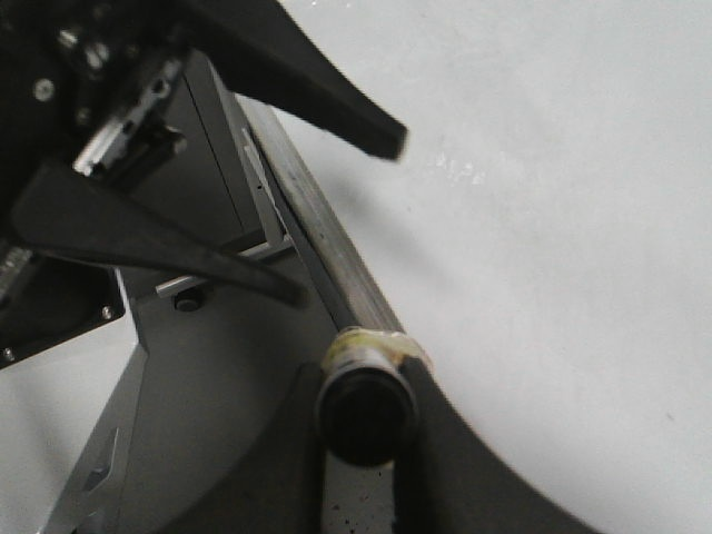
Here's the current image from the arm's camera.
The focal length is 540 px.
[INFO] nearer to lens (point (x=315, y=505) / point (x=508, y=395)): point (x=315, y=505)
